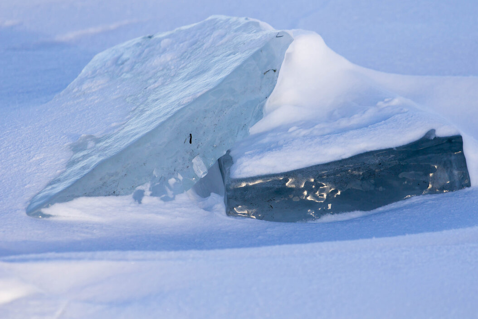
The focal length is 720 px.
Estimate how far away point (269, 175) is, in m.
1.40
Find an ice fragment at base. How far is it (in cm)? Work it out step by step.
Location: (163, 108)
Endpoints: (26, 210), (281, 31)
Span in the image = sqrt((281 - 26)^2 + (210 - 31)^2) = 312 px
Actual span ≈ 65.0 cm
Distance from the camera = focal length * actual span / span in the image = 720 * 65.0 / 312 = 150.0 cm
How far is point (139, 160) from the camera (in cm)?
139.6
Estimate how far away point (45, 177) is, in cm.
144.6
